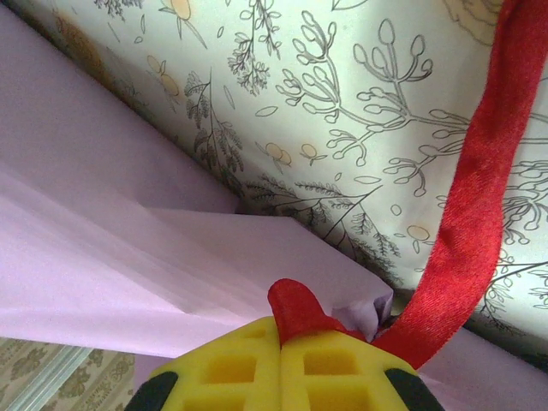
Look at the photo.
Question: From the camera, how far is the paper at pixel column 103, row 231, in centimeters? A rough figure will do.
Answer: 11

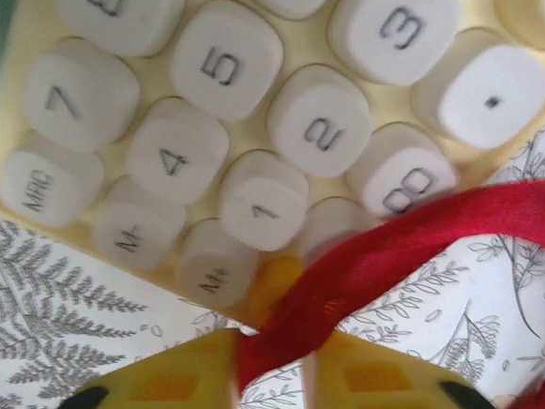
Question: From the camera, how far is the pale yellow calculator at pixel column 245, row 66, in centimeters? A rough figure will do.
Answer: 6

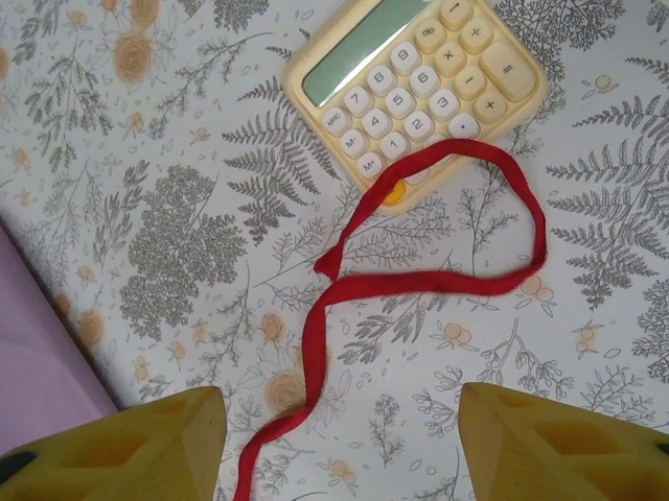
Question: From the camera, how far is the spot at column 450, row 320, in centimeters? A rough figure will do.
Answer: 27

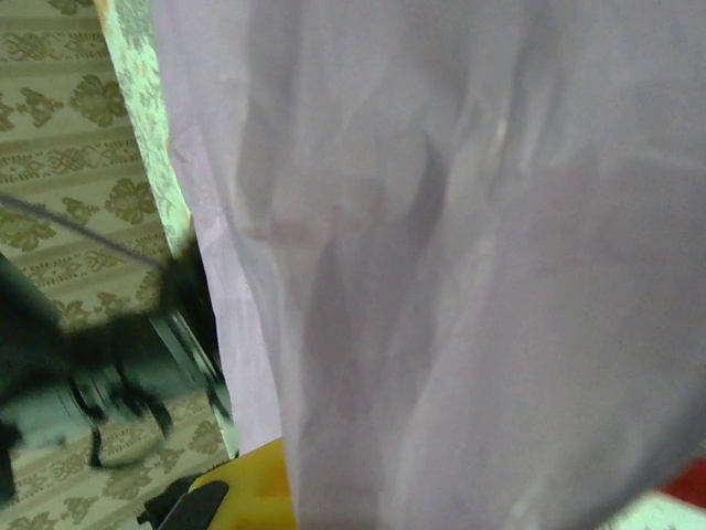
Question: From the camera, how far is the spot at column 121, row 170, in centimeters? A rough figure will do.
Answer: 62

